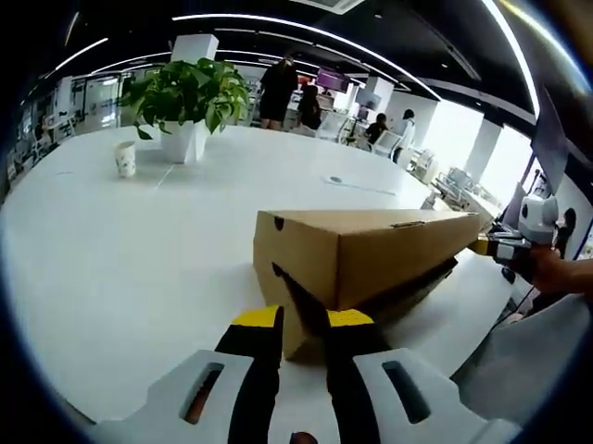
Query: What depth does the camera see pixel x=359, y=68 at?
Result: The camera is 201.7 in from pixel x=359, y=68.
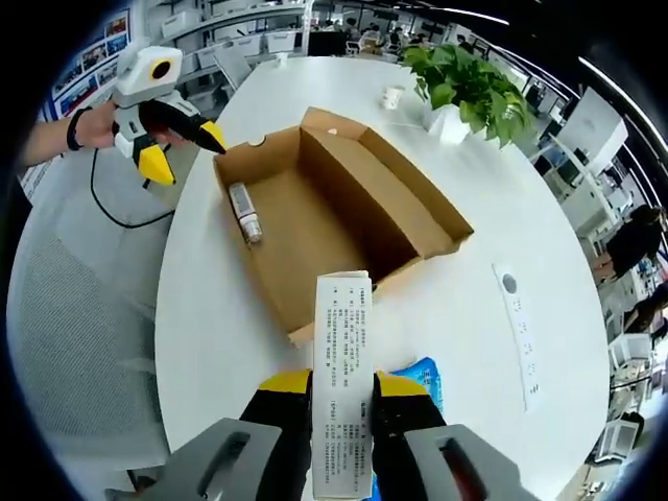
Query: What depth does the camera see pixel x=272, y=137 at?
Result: The camera is 11.5 in from pixel x=272, y=137.
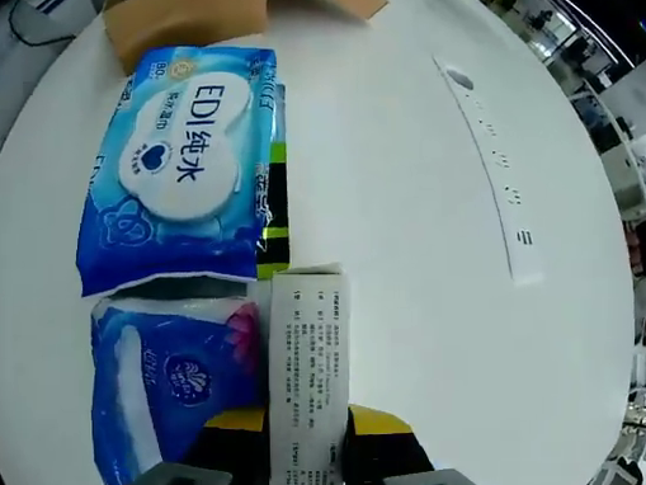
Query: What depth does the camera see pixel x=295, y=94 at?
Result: The camera is 7.8 in from pixel x=295, y=94.
